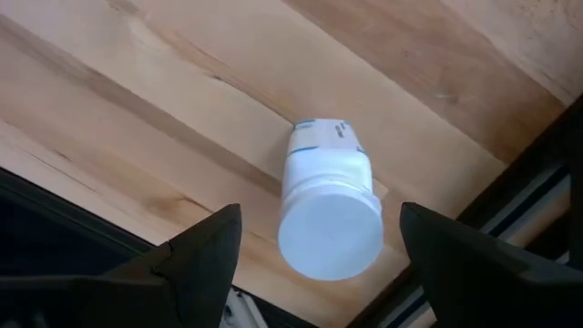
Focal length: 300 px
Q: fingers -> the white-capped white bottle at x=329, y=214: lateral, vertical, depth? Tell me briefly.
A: Estimate: 0.001 metres right, 0.003 metres up and 0.006 metres back.
